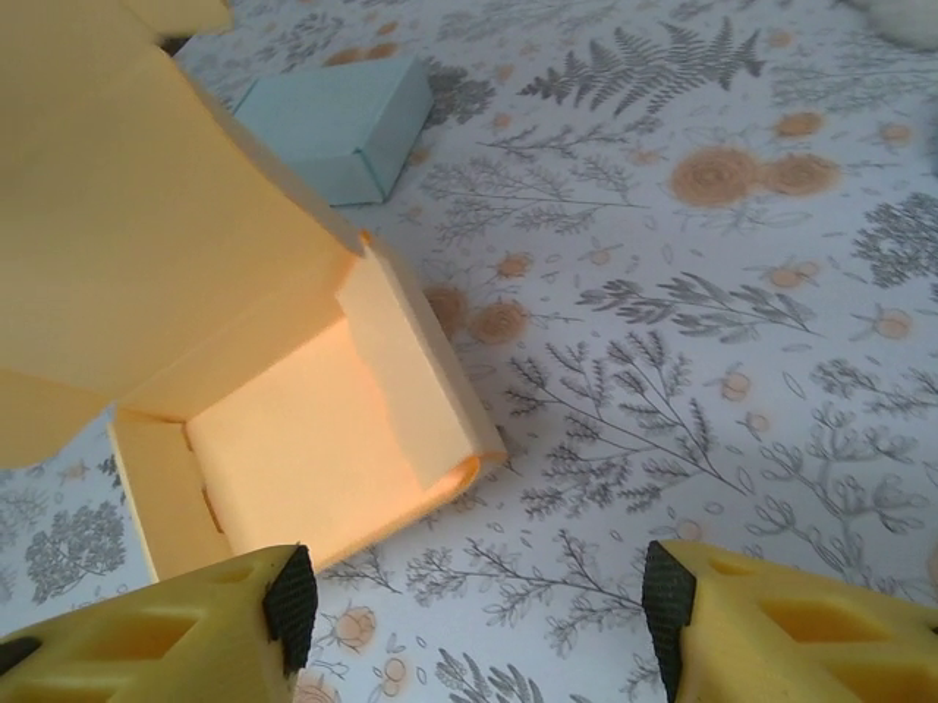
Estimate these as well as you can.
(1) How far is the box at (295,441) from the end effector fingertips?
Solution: 19.9 cm from the fingertips.
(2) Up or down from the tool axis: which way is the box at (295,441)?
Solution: It's down.
